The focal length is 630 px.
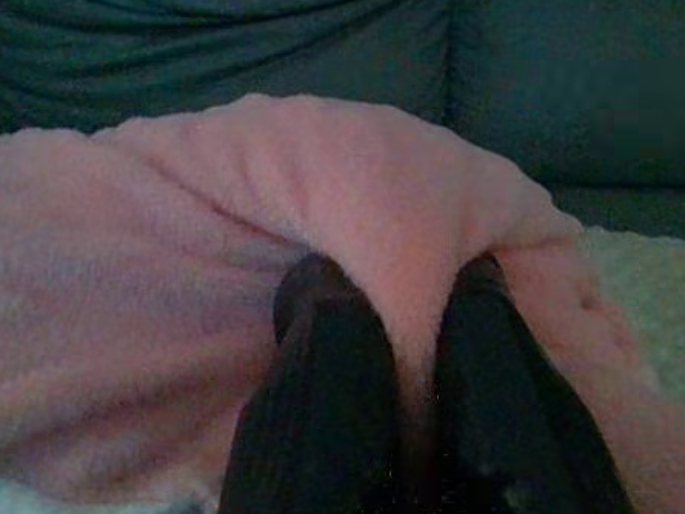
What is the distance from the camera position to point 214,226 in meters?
0.102

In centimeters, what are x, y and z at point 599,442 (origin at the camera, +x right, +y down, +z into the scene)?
(2.6, 1.9, 6.4)

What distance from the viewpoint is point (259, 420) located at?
65 mm

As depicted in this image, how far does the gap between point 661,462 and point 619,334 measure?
1.82 inches

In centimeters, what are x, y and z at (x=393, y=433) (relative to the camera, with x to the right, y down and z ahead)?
(0.5, 1.7, 6.2)

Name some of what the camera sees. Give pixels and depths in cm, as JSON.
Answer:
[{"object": "pillow", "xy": [311, 188], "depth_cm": 9.4}]

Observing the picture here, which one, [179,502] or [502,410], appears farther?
[179,502]

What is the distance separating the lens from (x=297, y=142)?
104mm

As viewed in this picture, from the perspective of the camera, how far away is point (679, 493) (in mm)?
71

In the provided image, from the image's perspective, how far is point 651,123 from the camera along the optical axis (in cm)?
55.8

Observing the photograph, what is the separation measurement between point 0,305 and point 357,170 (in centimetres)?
5.6

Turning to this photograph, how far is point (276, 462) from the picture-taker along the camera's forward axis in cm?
6.0

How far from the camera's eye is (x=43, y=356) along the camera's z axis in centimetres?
8.8

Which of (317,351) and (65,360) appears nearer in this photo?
(317,351)

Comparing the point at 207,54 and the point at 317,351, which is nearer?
the point at 317,351

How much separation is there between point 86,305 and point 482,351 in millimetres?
60

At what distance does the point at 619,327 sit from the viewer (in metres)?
0.119
